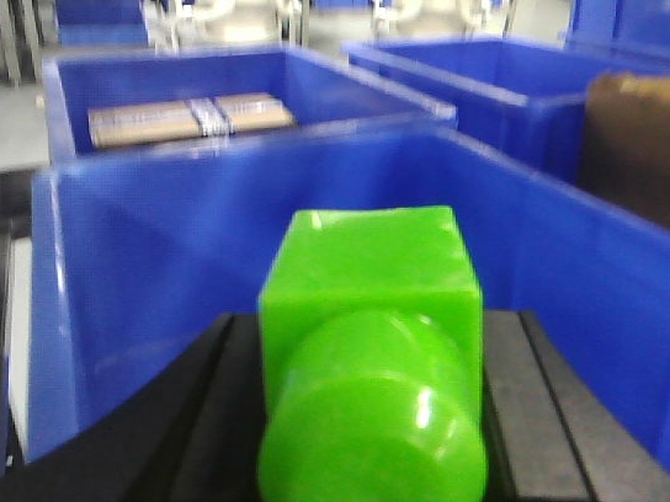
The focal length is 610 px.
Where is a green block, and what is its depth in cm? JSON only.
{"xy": [370, 282], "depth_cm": 9.0}
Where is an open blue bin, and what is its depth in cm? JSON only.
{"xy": [147, 231], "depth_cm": 45.8}
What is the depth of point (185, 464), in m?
0.08
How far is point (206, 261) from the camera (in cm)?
48.8
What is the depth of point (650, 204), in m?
0.56
